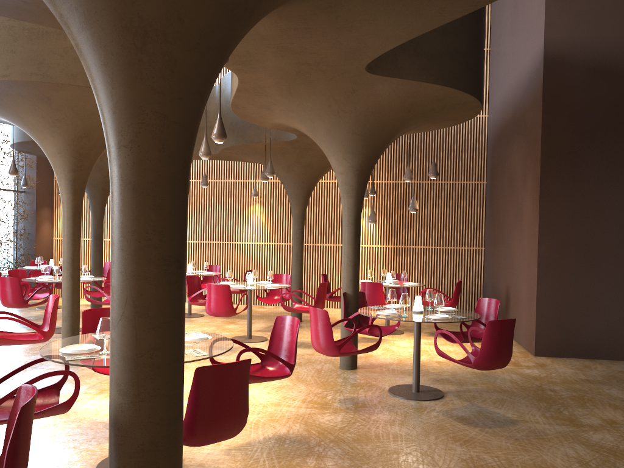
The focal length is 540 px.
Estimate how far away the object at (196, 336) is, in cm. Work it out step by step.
Edge pixels: (184, 338), (211, 337)
Actual size ≈ 25.8 cm
Size in the image = √((211 - 184)² + (338 - 337)²) = 27 px
Distance from the camera = focal length × actual size / size in the image = 540 × 25.8 / 27 = 516.0 cm
